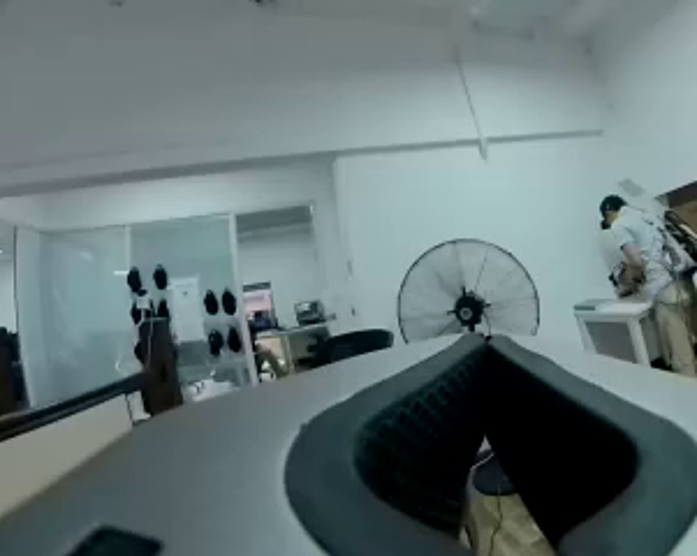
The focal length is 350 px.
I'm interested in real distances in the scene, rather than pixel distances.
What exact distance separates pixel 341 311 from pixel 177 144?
6.298 feet

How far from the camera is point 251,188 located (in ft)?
13.495

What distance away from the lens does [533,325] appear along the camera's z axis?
1739 mm

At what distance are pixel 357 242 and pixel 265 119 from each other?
1011 mm

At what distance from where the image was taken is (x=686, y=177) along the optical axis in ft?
5.831

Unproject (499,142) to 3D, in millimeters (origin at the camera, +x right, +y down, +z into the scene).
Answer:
(1097, -993, 2312)

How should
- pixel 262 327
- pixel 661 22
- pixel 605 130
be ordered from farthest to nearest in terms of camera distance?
pixel 262 327 > pixel 605 130 > pixel 661 22

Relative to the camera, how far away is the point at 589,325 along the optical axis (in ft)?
7.352

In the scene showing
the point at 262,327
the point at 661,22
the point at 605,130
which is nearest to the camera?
the point at 661,22

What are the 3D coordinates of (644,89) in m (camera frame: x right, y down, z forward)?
(2.379, -1.452, 1.860)

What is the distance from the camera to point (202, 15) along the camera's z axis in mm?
2219

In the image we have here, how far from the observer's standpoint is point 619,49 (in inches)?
76.90

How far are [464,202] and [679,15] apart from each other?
7.517ft

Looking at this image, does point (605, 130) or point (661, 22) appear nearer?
point (661, 22)

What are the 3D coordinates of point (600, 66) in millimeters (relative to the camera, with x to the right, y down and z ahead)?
(2275, -1905, 2234)

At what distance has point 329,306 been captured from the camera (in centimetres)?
341.8

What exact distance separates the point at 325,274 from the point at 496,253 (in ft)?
8.561

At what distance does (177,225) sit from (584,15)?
195.15 inches

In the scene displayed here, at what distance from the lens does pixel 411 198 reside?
2304 mm

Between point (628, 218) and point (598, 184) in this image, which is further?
point (598, 184)

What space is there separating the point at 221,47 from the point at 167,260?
2684 mm

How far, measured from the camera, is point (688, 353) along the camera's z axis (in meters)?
1.500
